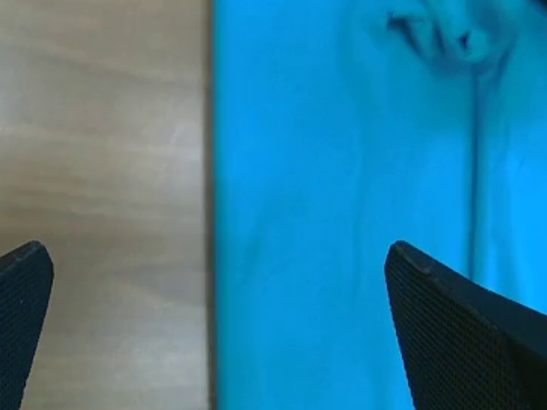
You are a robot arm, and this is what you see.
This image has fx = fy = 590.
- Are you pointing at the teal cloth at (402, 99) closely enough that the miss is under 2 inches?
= No.
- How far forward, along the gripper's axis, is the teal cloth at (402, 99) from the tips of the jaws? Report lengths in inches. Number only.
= 5.1
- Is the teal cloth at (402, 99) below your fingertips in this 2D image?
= No.
